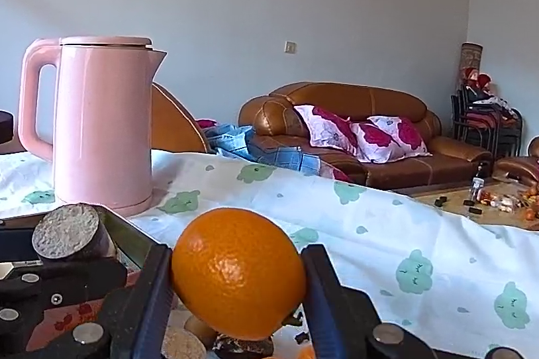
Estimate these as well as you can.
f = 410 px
Operator: Which side of the pink kettle at (98,150), left or right from the camera's view, is nearer to the orange at (238,272) for a hand to reach in?
(1) right
(2) left
Robot: 1
Operator: If the orange at (238,272) were turned to face the pink kettle at (98,150), would it be facing to the right or left in the photo?
(1) left
(2) right
Robot: 1
Operator: Sorting objects by depth in ascending order, with depth measured from the camera, which comes first, the pink kettle at (98,150) or the orange at (238,272)?
(1) the orange
(2) the pink kettle
Robot: 1
